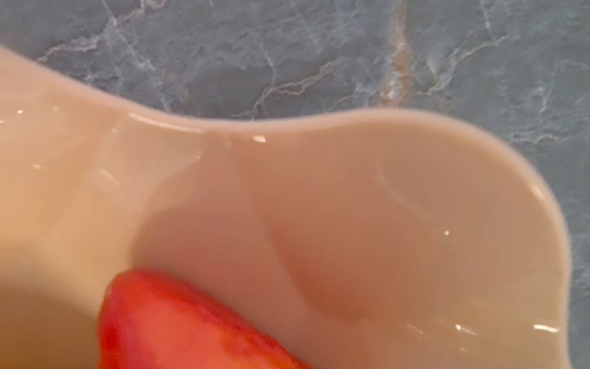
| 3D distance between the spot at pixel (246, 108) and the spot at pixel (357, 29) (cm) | 4 |
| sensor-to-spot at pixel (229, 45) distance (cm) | 12 |
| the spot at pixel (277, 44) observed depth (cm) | 13 |
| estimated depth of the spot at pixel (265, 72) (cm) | 12 |
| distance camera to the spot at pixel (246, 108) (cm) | 12 |
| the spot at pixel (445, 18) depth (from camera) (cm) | 13 |
